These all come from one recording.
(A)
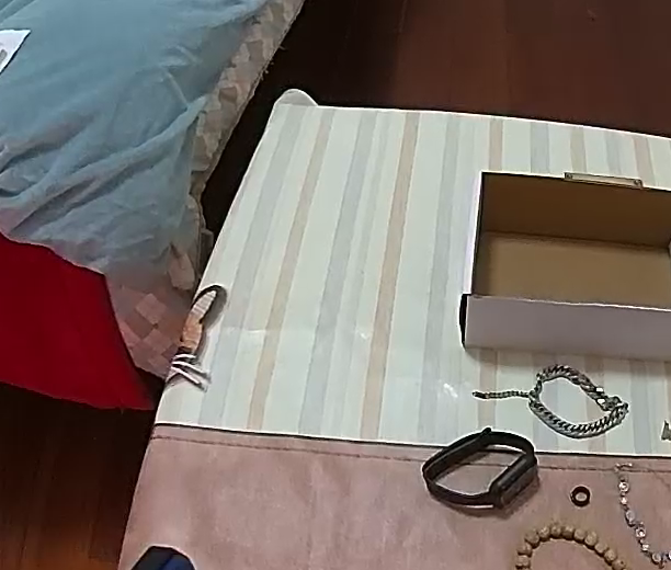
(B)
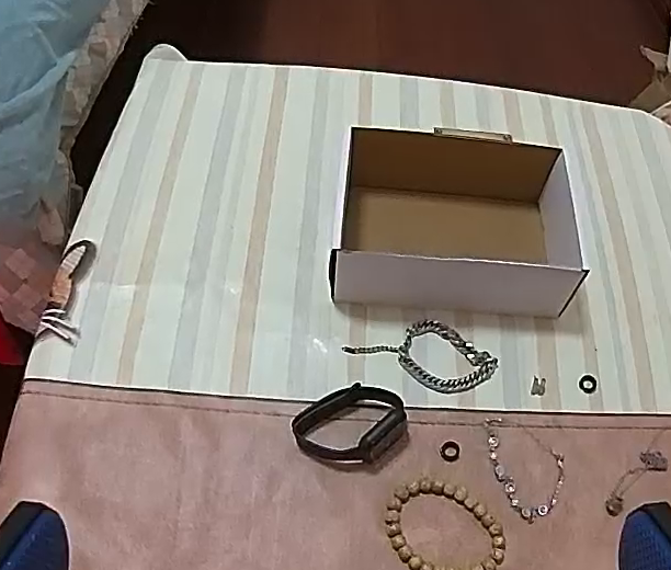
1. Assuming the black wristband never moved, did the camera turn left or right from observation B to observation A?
left
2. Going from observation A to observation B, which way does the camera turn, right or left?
right
